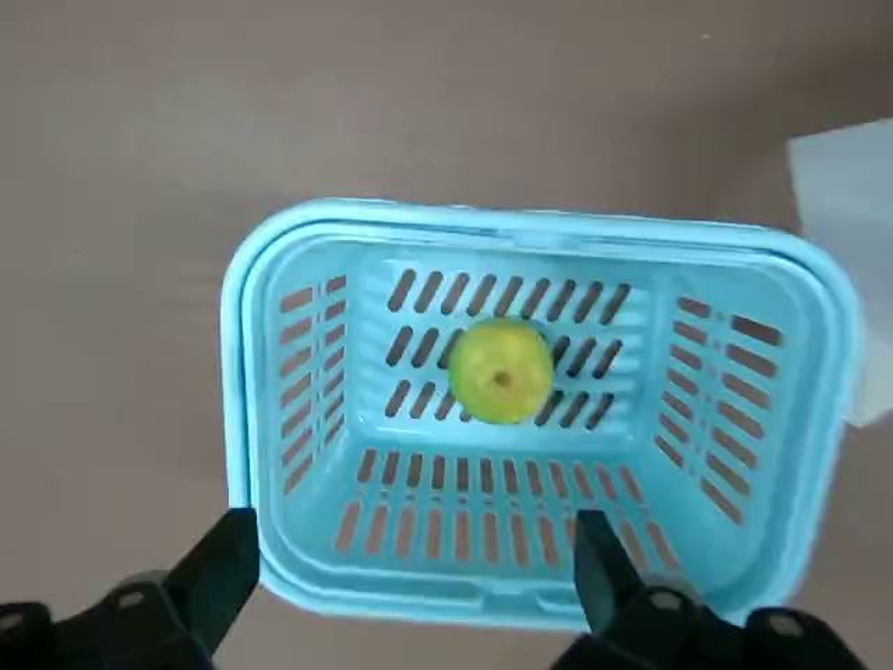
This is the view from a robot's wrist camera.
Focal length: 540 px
How much more must the gripper move forward for its fingers to be level with the blue basket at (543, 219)?
[A] 189 mm
[B] 121 mm
B
Would the green apple remain out ahead of the end effector after it moves 560 mm forward?
[A] Yes
[B] No
B
Which way should you move, and how far in each direction, so you point directly at the blue basket?
[A] left 52 mm, then up 96 mm
[B] left 52 mm, then down 96 mm
[C] right 52 mm, then down 96 mm
[D] right 52 mm, then up 96 mm
D
Work out how much the end effector should move sideways and vertically to point at the green apple.
[A] left 43 mm, then up 1 mm
[B] right 43 mm, then up 1 mm
B
